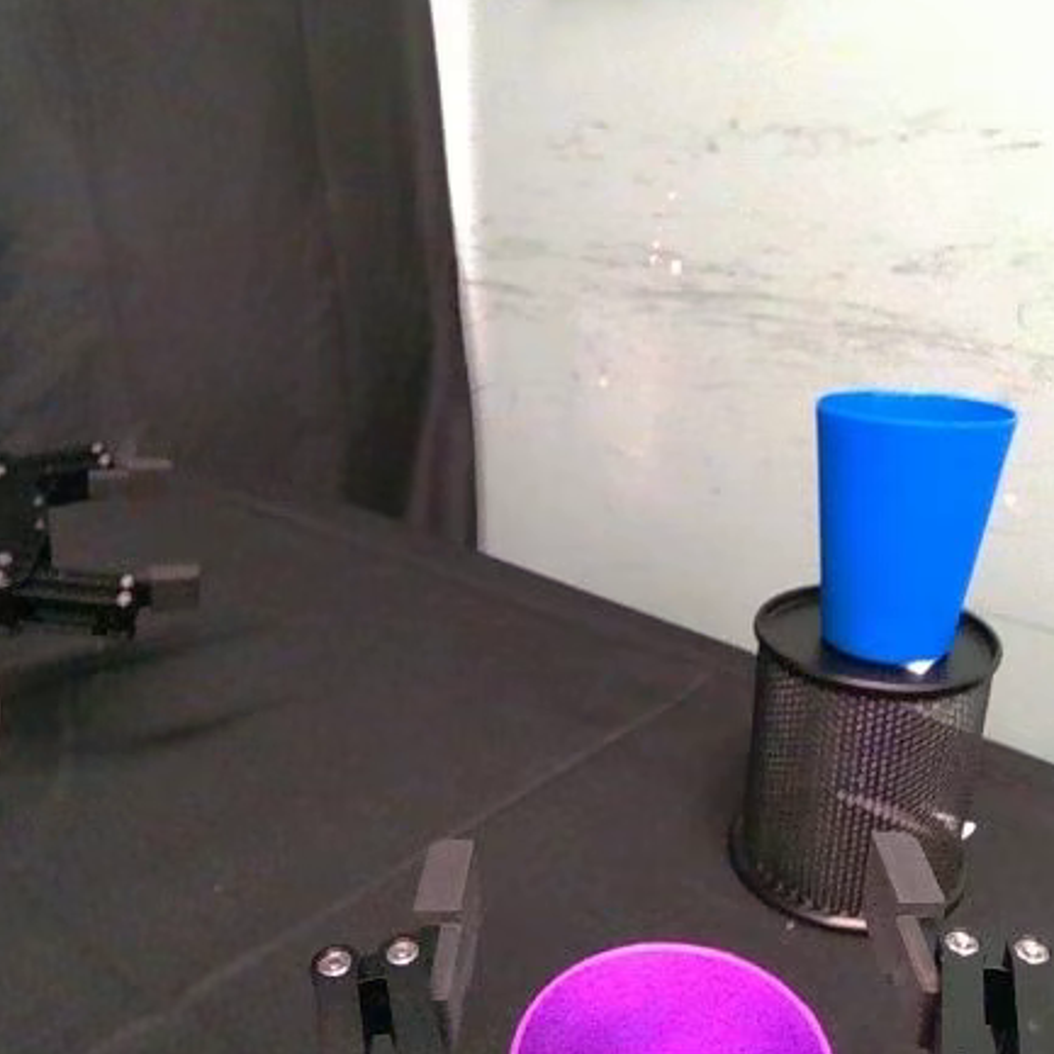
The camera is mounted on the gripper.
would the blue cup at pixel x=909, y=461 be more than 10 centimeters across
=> No
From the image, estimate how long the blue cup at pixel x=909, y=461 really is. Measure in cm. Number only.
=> 9.5
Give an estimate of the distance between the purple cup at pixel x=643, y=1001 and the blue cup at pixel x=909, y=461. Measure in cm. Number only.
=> 17.0
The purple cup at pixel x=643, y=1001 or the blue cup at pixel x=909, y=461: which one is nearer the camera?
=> purple cup
